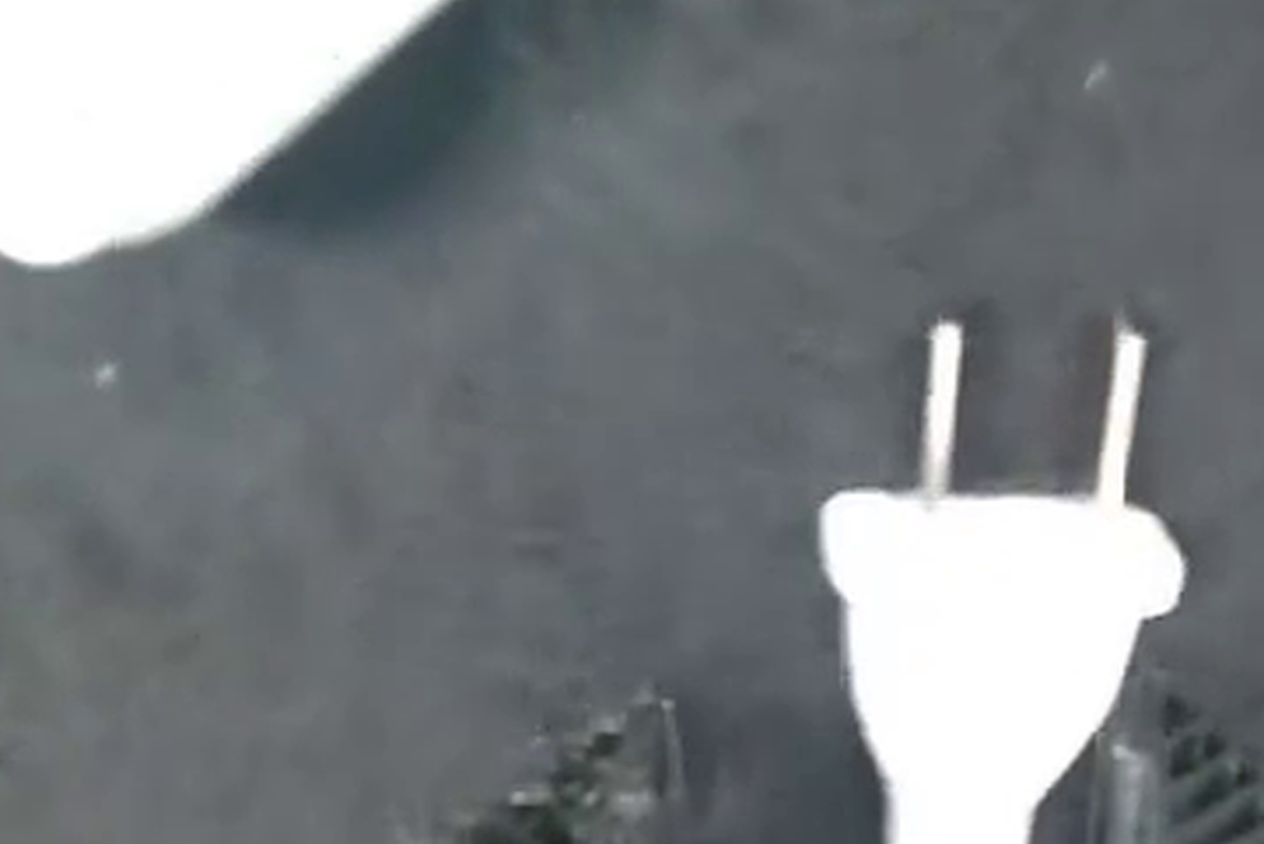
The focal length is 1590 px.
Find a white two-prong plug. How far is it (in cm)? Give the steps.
Position in the image: (996, 607)
Edge pixels: (850, 670), (1134, 631)
Span in pixels = sqrt((1134 - 850)^2 + (670 - 631)^2) = 287 px
Actual span: about 2.1 cm
Depth = focal length * actual span / span in pixels = 1590 * 2.1 / 287 = 11.6 cm
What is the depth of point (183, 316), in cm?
10.6
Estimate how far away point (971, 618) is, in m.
0.110
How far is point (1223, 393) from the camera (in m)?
0.118
